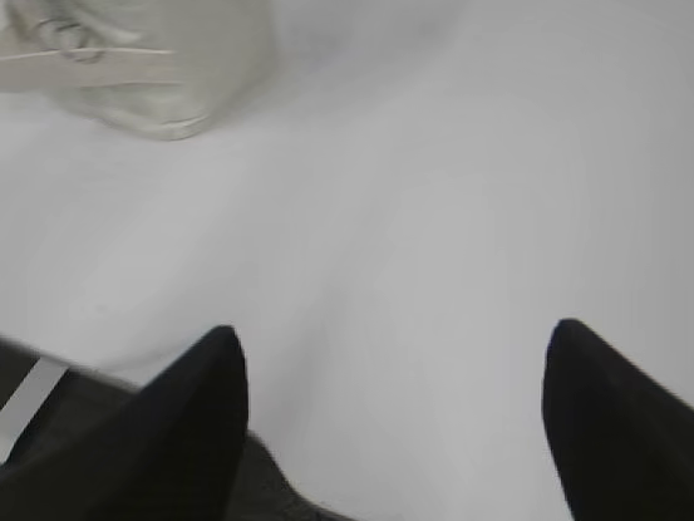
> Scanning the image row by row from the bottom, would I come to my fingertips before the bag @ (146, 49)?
Yes
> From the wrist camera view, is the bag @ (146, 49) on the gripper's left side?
Yes
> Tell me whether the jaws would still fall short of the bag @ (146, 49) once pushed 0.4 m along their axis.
No
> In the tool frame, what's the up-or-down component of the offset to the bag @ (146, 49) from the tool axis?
Up by 0.027 m
